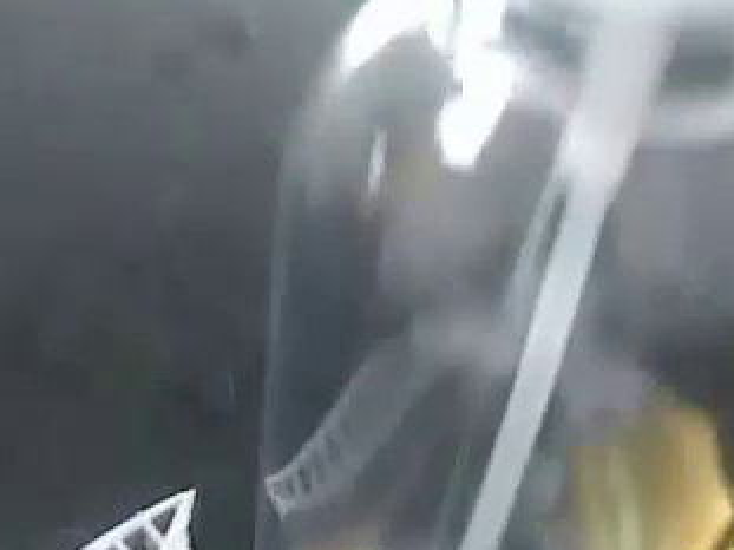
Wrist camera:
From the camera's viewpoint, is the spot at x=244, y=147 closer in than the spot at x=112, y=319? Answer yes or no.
no

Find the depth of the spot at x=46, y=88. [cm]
33.3

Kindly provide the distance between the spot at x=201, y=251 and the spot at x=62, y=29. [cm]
16.8

